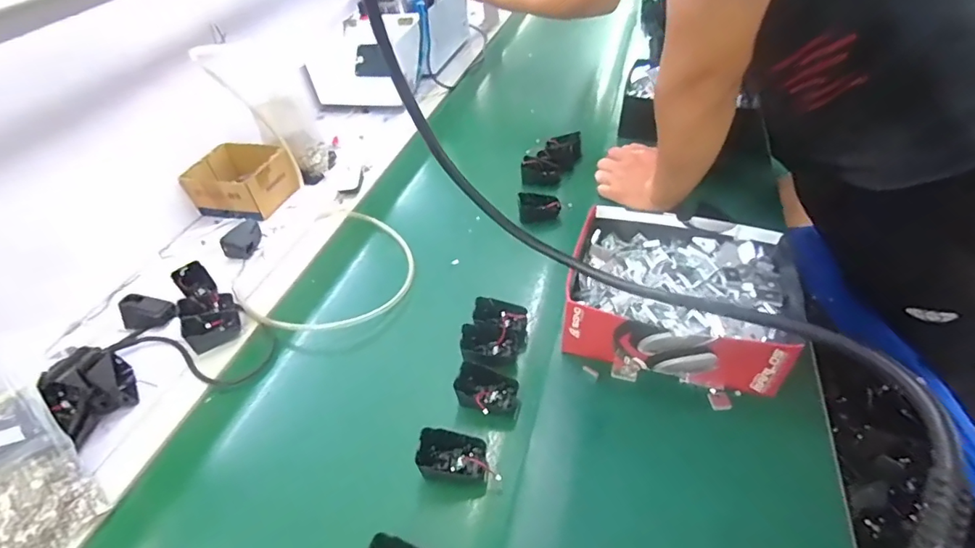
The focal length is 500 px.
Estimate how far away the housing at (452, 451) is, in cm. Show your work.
Opposite edges: (415, 456), (486, 456)
Physical size: about 7.3 cm
Apparent size = 486 - 415 = 71 px
Distance from the camera = focal length * physical size / apparent size = 500 * 7.3 / 71 = 51.4 cm
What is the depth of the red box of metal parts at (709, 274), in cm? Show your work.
Opposite edges: (567, 280), (805, 317)
Physical size: about 29.7 cm
Apparent size = sqrt((805 - 567)^2 + (317 - 280)^2) = 241 px
Distance from the camera = focal length * physical size / apparent size = 500 * 29.7 / 241 = 61.6 cm
